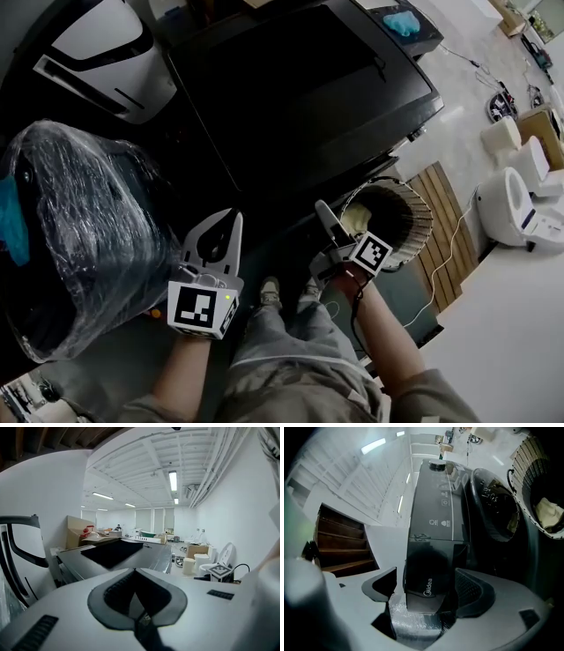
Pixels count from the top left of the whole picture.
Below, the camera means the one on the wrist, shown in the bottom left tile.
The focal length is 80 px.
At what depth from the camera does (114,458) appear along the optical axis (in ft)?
4.45

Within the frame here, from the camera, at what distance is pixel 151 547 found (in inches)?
22.14

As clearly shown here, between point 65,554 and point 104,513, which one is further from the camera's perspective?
point 104,513

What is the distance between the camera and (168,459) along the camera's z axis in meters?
1.42

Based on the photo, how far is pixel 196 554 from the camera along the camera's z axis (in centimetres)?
238.7

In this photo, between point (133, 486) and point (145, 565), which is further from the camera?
point (133, 486)

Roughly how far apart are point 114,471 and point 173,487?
198.2 centimetres

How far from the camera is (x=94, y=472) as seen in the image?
1681 mm

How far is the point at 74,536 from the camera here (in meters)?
0.75

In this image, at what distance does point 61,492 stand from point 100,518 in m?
5.14

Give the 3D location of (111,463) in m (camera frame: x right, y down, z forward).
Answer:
(-0.715, -1.960, 1.534)

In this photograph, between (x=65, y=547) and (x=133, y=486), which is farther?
(x=133, y=486)

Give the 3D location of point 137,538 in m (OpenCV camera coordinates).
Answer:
(-0.128, -0.036, 3.886)

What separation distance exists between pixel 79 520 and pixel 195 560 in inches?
121.12

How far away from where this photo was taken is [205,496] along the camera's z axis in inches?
107.67

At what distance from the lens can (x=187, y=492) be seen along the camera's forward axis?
2991mm

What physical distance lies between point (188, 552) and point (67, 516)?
132.50 inches
